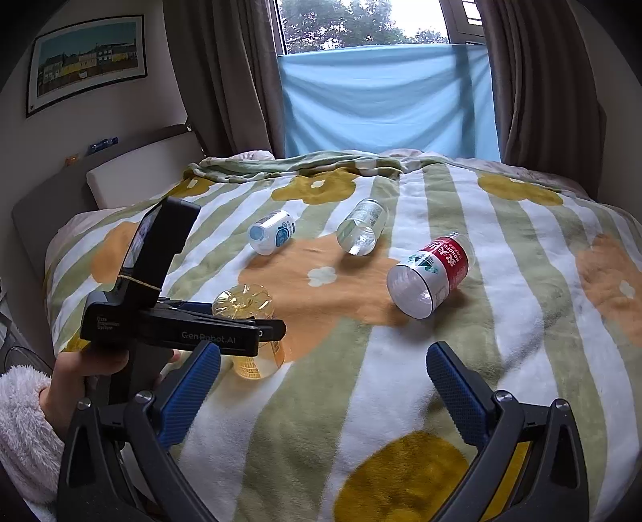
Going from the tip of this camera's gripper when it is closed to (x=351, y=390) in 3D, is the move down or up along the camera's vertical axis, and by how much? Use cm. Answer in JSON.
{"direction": "down", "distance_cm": 6.4}

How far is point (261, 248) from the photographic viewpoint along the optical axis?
1.381ft

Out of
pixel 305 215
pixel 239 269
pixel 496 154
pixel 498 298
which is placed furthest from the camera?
pixel 496 154

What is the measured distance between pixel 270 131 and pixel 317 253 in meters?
0.977

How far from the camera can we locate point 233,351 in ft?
0.462

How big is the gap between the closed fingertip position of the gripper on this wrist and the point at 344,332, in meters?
0.135

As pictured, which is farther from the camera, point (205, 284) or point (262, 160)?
point (262, 160)

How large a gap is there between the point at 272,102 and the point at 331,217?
2.912 ft

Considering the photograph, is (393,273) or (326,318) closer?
(393,273)

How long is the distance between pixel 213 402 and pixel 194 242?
0.435 meters

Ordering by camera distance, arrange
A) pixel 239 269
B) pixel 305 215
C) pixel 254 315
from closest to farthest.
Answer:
pixel 254 315, pixel 239 269, pixel 305 215

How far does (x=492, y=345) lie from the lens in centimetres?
19.7

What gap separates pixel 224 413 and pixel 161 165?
119.1 cm

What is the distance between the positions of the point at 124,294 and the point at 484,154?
1.338 m

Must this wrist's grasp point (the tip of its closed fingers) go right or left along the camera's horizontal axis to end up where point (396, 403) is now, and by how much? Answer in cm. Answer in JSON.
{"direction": "right", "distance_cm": 6.1}

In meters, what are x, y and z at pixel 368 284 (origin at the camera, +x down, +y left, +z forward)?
(0.013, -0.063, 0.315)

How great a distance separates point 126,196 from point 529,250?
1.302m

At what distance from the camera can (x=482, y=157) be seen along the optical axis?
2.982ft

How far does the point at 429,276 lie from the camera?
0.233m

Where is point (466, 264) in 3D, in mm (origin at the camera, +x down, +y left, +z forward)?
(-12, -179, 265)

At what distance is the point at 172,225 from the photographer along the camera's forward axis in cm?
14.2

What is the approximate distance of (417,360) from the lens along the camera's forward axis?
0.208 meters

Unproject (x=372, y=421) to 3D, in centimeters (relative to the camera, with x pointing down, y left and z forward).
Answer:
(11.6, -4.2, 16.6)

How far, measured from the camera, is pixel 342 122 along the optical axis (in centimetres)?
106.4

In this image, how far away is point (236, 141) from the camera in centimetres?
104.4

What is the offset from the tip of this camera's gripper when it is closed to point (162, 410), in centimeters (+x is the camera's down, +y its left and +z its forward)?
(0.9, 5.4, -6.9)
